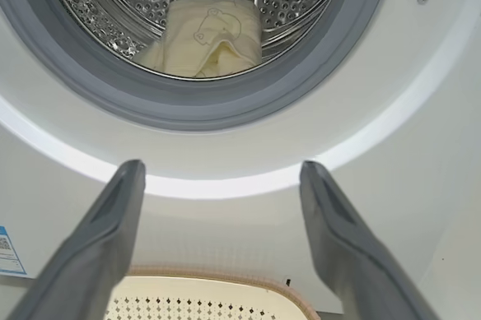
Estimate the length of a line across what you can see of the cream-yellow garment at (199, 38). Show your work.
Physical span ≈ 13.4 cm
Edges: (160, 40), (260, 35)
Span in the image = sqrt((260 - 160)^2 + (40 - 35)^2) = 100 px
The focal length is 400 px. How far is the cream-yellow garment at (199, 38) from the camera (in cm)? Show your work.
Distance = focal length * physical span / span in the image = 400 * 13.4 / 100 = 53.6 cm
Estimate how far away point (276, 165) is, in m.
0.41
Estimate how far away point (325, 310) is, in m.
0.53
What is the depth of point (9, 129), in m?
0.41
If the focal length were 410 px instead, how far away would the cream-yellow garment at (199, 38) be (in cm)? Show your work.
Distance = focal length * physical span / span in the image = 410 * 13.4 / 100 = 54.9 cm
